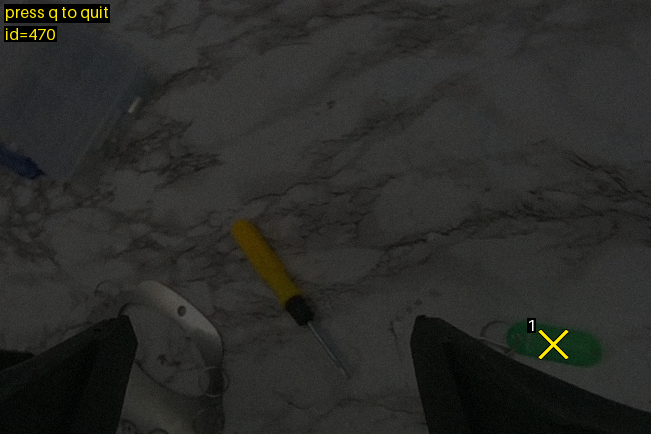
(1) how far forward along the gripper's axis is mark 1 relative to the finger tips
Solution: 65 millimetres
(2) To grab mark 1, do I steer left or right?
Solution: right
